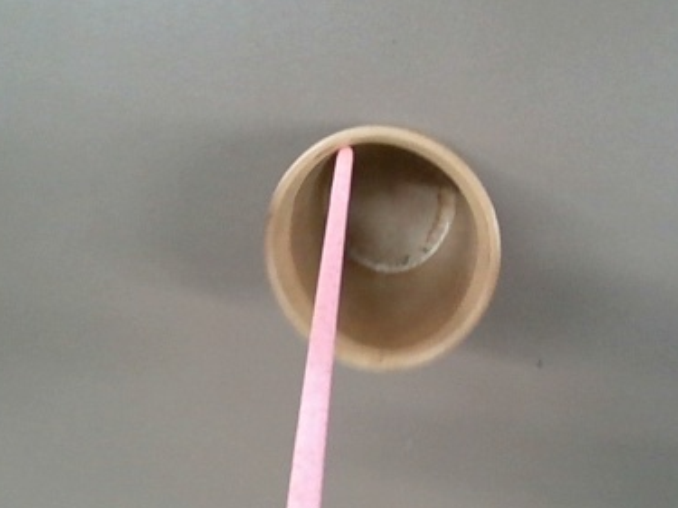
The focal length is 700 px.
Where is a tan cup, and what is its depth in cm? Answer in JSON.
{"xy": [420, 261], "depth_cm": 35.2}
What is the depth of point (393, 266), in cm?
35.4
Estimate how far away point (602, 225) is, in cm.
35.5
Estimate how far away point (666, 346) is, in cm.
37.0
